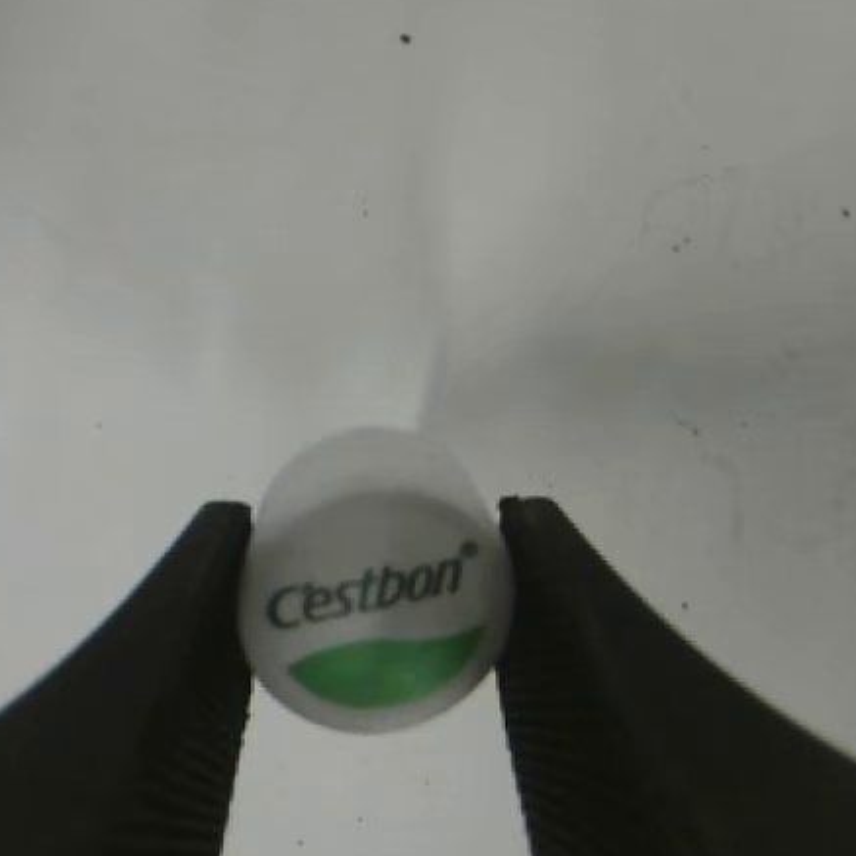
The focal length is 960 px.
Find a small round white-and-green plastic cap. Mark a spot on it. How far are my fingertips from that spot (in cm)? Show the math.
Where the fingertips would meet: pixel (379, 575), depth ≈ 12.1 cm
Small round white-and-green plastic cap: pixel (377, 606), depth ≈ 9.9 cm
Forward = object depth - fingertip depth = 9.9 - 12.1 = -2.2 cm
Right of the fingertips ≈ 0.0 cm
Down from the fingertips ≈ -0.2 cm
Total distance = √(forward² + right² + down²) = √((-2.2)² + 0.0² + (-0.2)²) = 2.2 cm
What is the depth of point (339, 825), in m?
0.154
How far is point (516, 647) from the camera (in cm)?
10.8
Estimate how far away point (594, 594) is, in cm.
9.3
